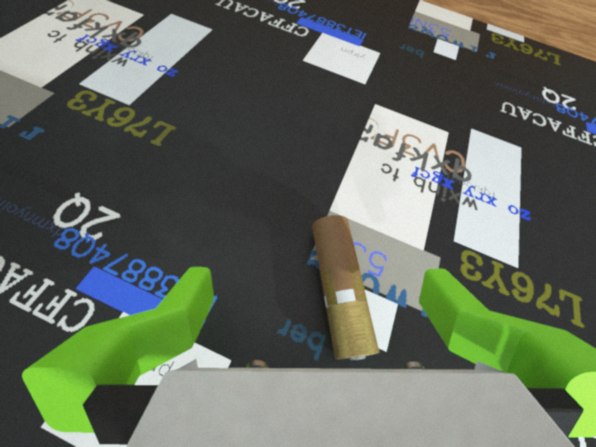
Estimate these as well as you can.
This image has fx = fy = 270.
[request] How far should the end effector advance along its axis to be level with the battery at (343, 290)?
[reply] 0.9 cm
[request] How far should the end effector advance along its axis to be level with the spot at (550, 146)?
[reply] 13.4 cm
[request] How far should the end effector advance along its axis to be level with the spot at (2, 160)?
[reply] 6.4 cm
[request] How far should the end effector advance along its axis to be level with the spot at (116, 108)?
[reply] 10.6 cm
